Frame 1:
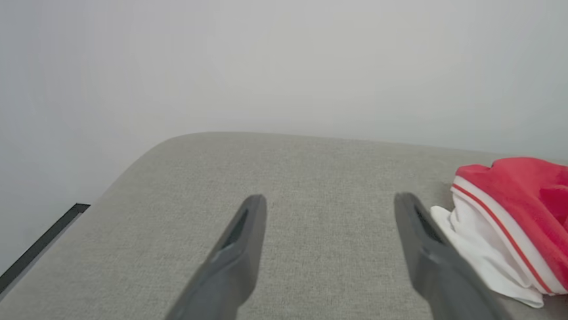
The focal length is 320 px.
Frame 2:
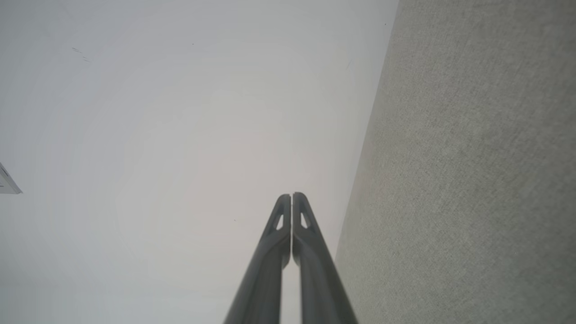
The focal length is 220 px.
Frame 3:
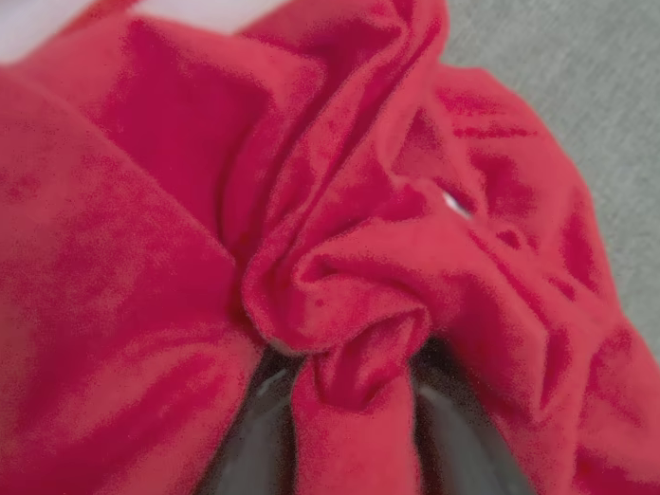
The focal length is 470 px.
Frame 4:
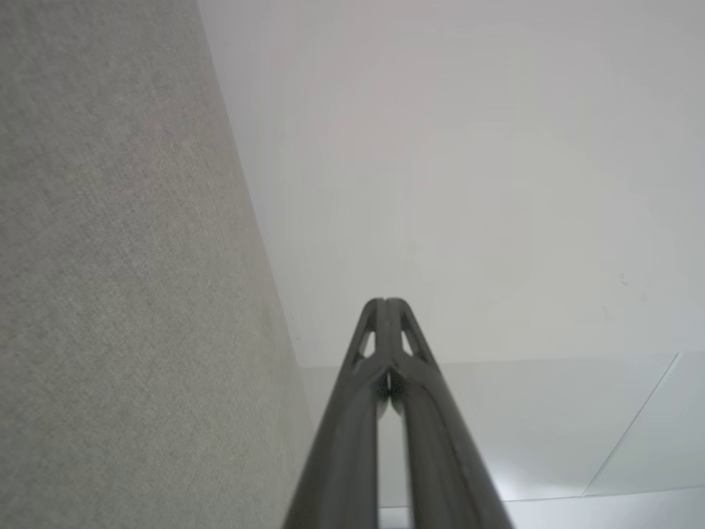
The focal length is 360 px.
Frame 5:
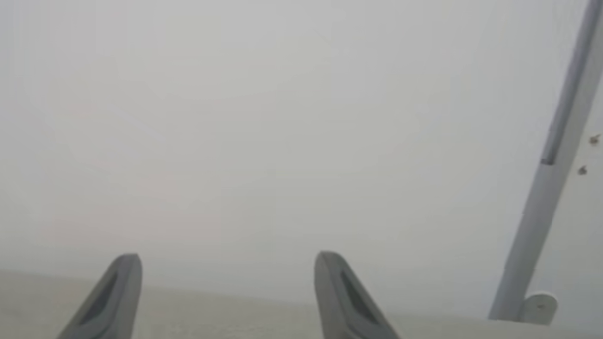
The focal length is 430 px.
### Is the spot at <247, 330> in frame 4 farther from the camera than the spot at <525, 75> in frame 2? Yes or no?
Yes.

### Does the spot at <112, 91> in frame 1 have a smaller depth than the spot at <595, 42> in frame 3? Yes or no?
No.

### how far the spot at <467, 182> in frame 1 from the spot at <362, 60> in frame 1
Around 301 millimetres.

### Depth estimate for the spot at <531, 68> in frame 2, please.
Around 119 millimetres.

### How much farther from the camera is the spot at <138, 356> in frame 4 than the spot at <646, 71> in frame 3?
86 millimetres.

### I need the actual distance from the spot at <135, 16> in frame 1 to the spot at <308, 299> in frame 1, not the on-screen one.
Around 527 millimetres.

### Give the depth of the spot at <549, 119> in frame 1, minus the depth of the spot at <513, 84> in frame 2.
402 millimetres.

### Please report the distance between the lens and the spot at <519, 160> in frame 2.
Around 128 millimetres.

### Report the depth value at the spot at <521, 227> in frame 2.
Around 127 millimetres.

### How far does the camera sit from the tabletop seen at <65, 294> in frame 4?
Around 175 millimetres.

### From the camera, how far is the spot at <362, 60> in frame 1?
Around 531 millimetres.

